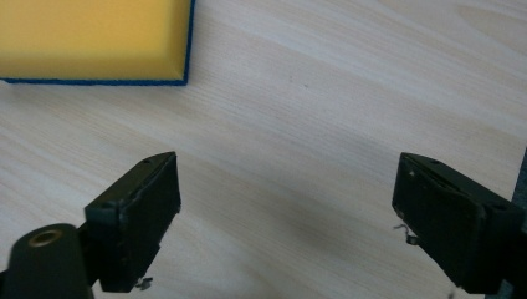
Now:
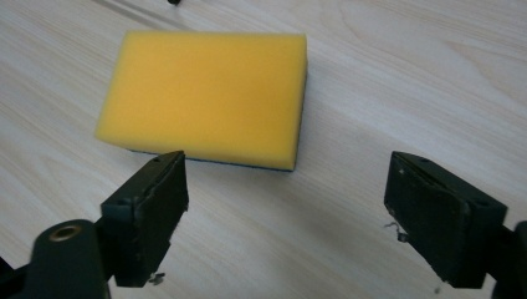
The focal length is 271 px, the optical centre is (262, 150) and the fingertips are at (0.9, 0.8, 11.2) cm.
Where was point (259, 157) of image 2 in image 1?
[132, 55]
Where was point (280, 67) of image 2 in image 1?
out of view
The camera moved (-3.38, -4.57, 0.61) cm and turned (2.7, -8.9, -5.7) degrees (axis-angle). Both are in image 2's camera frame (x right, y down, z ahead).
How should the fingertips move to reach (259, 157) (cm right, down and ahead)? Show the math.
In image 1: (132, 55)
Lens distortion: small
With the camera's turn undone = (132, 55) rotated by (-2.7, 8.9, 5.7) degrees = (191, 64)
Parallax in y = 64 − 157 = -93 px
Pixels from centre = 64 − 150 = -86 px
Depth = (focal length × move down − pixels from centre × move ahead) ÷ parallax = (271 × (-4.57) − (-86) × 0.61) ÷ (-93) = (-1238.47 − (-52.46)) ÷ (-93) = -1186.01 ÷ (-93) = 12.8 cm
Right of the camera = (x − centre x) × depth ÷ focal length = (259 − 262) × 12.8 ÷ 271 = -0.1 cm
Down from the camera = (y − centre y) × depth ÷ focal length = (157 − 150) × 12.8 ÷ 271 = 0.3 cm
Offset = (right, down, depth) − fingertips = (-0.1, 0.3, 12.8) − (0.9, 0.8, 11.2) = (-1.0, -0.5, 1.6) cm
Would the fingertips close on that exact spot? no
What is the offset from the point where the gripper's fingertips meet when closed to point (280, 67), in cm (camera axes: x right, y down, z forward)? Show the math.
In image 1: out of view, so can't triangulate
Depth by eye ≈ 14.0 cm
Right of the camera = (x − centre x) × depth ÷ focal length = (280 − 262) × 14.0 ÷ 271 = 0.9 cm
Down from the camera = (y − centre y) × depth ÷ focal length = (67 − 150) × 14.0 ÷ 271 = -4.3 cm
Offset = (right, down, depth) − fingertips = (0.9, -4.3, 14.0) − (0.9, 0.8, 11.2) = (0.0, -5.1, 2.8) cm
Would the fingertips close on that exact spot? no
